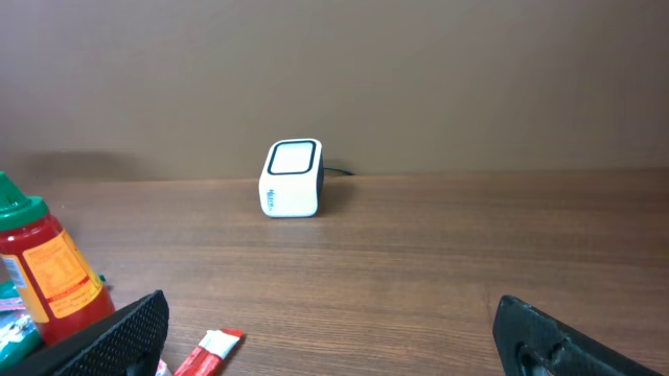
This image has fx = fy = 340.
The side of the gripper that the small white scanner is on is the left.
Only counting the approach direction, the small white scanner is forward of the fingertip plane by 39.5 cm.
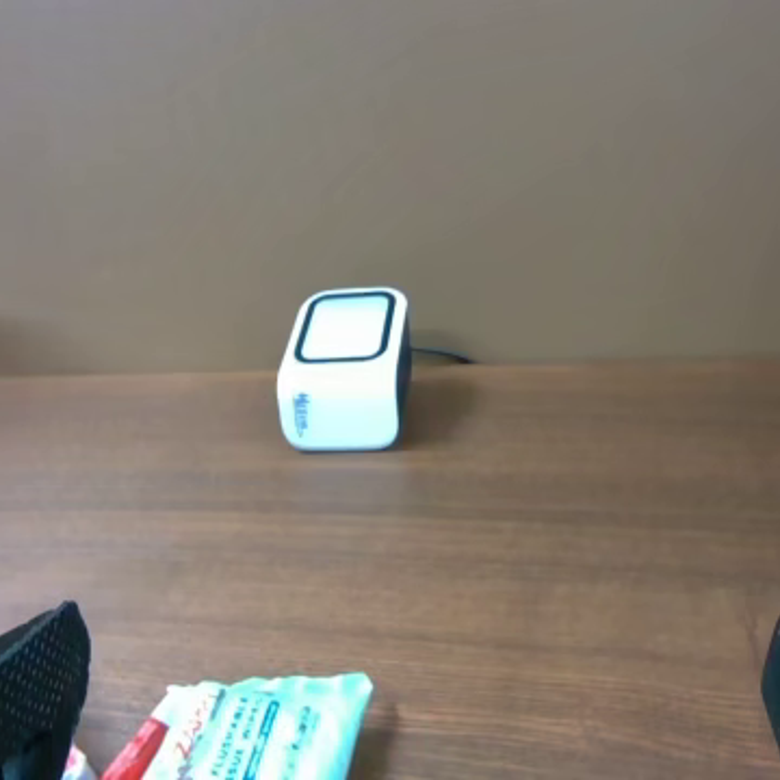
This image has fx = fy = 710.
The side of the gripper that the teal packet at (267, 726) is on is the left.
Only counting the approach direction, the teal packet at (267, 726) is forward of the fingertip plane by 12.0 cm.
